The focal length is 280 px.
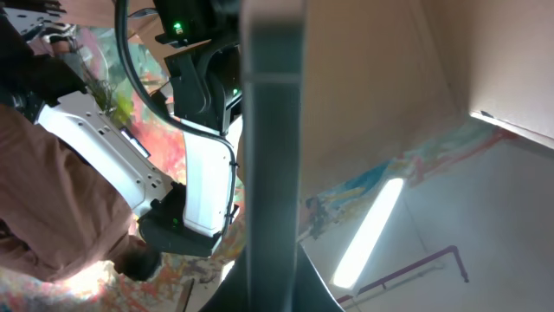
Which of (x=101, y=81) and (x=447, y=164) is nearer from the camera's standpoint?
(x=101, y=81)

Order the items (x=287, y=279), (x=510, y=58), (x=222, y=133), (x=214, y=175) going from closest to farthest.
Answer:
(x=287, y=279)
(x=222, y=133)
(x=214, y=175)
(x=510, y=58)

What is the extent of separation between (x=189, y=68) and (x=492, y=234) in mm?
2746

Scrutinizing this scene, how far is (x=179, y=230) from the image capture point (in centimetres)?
38.8

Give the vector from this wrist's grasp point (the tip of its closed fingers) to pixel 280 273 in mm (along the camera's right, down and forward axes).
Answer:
(2, -8, -35)

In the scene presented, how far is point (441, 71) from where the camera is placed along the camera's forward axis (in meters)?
0.883

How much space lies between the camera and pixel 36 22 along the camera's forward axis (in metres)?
0.441

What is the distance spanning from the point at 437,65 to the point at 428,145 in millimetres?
1980

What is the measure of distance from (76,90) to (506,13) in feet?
2.582

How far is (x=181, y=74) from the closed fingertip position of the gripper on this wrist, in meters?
0.213

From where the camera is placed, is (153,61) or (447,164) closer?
(153,61)

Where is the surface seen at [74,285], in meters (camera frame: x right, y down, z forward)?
(-2.115, 1.337, 2.884)

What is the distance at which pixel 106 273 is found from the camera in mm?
2830

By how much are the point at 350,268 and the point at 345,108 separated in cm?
140.1

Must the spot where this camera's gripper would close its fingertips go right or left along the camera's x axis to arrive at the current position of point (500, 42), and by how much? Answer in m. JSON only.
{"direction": "right", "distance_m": 0.498}

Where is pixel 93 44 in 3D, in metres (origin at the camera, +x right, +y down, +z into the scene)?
(-1.510, -0.922, 2.284)

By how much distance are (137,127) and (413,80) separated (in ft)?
7.774

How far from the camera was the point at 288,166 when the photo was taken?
0.053 meters

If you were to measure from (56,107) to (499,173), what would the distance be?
3.060 m

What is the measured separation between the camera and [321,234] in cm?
294.6

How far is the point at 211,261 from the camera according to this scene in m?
2.825

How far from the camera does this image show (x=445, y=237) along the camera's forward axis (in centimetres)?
235.4

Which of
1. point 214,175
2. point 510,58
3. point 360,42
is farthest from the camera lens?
point 360,42

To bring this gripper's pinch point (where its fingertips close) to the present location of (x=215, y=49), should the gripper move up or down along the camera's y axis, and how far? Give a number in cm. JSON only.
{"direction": "up", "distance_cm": 12.9}

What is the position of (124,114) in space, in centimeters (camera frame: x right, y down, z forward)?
(-137.7, -37.7, 250.5)

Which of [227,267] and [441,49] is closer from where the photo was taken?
[441,49]

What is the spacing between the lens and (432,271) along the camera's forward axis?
2251 mm
